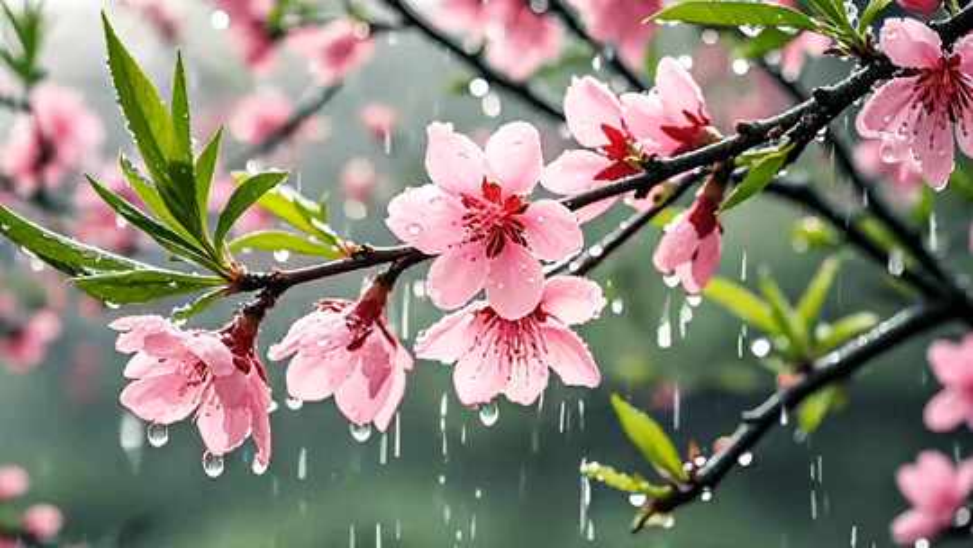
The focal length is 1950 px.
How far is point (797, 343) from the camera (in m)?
0.633
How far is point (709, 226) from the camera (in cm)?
39.3
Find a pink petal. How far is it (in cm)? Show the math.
Location: (426, 219)
Edges: (390, 208), (462, 231)
Size in pixels = √((462 - 390)² + (231 - 208)²) = 76 px
True size ≈ 1.4 cm
Distance = focal length · true size / size in pixels = 1950 · 1.4 / 76 = 35.9 cm
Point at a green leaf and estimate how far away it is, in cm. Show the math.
Location: (143, 285)
Edges: (74, 283), (224, 282)
Size in pixels = √((224 - 74)² + (283 - 282)²) = 150 px
True size ≈ 2.7 cm
Distance = focal length · true size / size in pixels = 1950 · 2.7 / 150 = 35.1 cm
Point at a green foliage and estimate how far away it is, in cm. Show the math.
Location: (649, 440)
Edges: (611, 395), (685, 480)
Size in pixels = √((685 - 611)² + (480 - 395)²) = 113 px
True size ≈ 2.6 cm
Distance = focal length · true size / size in pixels = 1950 · 2.6 / 113 = 44.9 cm
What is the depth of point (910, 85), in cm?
36.0
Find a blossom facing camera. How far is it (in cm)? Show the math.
Location: (485, 220)
Edges: (451, 125), (519, 316)
Size in pixels = √((519 - 451)² + (316 - 125)²) = 203 px
True size ≈ 3.8 cm
Distance = focal length · true size / size in pixels = 1950 · 3.8 / 203 = 36.5 cm
